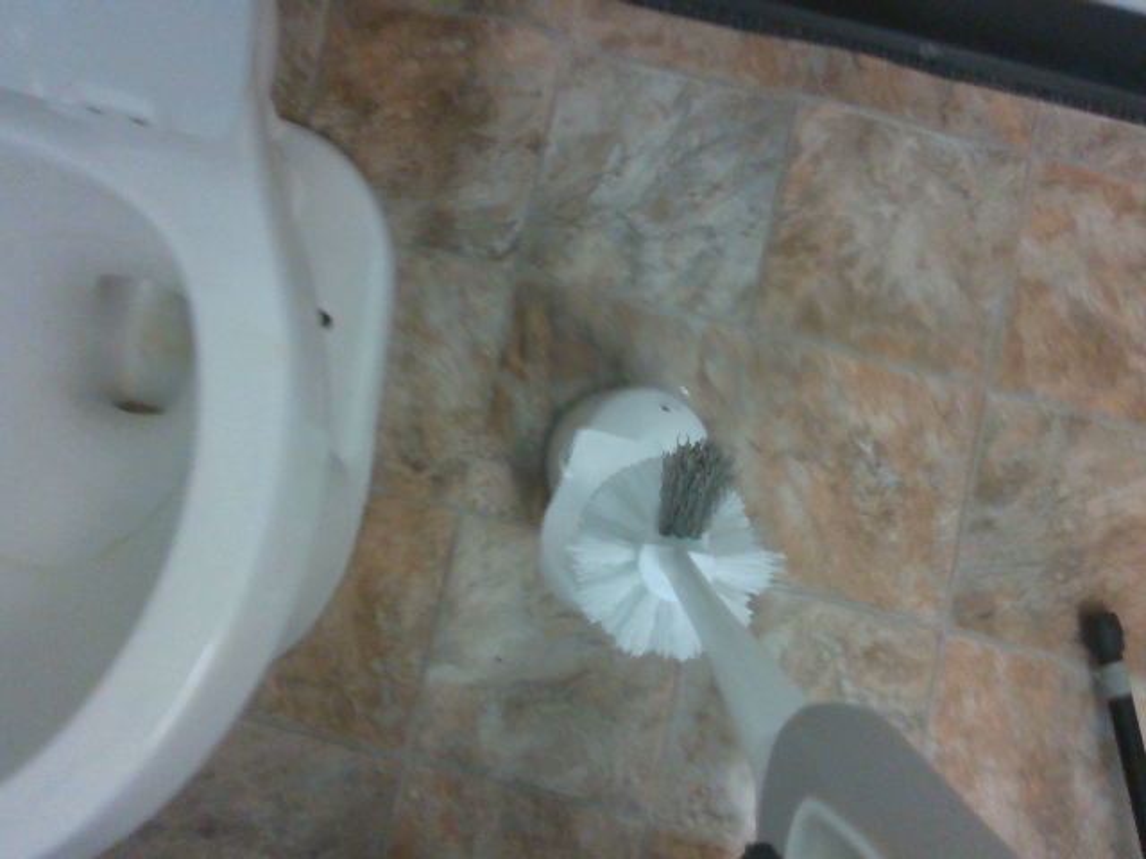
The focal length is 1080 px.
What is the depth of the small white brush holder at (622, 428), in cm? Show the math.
Physical span ≈ 13.2 cm
Opposite edges: (540, 547), (660, 393)
Span in the image = sqrt((660 - 540)^2 + (547 - 393)^2) = 195 px
Distance from the camera = focal length * physical span / span in the image = 1080 * 13.2 / 195 = 73.1 cm
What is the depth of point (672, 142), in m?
0.91
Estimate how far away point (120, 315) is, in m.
0.77
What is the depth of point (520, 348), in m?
0.89
